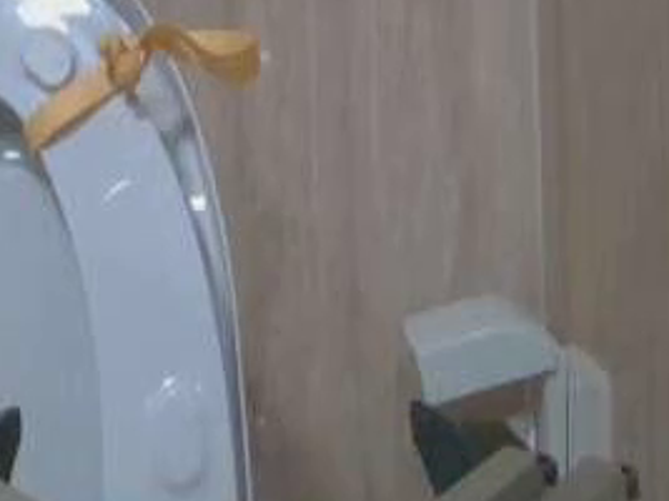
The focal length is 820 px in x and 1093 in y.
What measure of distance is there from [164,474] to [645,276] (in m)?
0.363

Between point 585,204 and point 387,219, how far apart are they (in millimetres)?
184

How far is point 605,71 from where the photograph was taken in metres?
0.671

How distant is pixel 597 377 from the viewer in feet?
2.186

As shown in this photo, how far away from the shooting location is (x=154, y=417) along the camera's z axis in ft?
1.528

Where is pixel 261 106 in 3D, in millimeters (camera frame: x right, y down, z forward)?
(-75, -110, 802)

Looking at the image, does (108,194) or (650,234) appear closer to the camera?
(108,194)

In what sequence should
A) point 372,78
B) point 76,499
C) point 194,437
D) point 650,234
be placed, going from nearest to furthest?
point 194,437 → point 76,499 → point 650,234 → point 372,78

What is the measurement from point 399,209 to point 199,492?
41.0 centimetres

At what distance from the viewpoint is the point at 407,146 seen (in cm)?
81.3

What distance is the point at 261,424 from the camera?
824 millimetres

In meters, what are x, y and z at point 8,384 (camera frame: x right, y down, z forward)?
(-0.228, 0.071, 0.536)

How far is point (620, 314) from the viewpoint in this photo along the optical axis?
2.172ft

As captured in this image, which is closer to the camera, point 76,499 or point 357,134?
point 76,499

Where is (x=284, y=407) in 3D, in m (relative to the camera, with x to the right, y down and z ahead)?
(-0.054, 0.117, 0.820)

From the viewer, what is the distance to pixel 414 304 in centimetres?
82.1

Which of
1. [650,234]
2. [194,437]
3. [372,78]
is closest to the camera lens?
[194,437]

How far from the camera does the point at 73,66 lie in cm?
51.1

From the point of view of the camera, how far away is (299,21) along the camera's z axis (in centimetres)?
80.1

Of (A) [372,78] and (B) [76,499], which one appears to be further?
(A) [372,78]

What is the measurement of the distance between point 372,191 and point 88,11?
14.10 inches

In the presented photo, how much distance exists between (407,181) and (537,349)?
0.191 m

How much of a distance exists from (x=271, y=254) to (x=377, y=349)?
0.411 ft
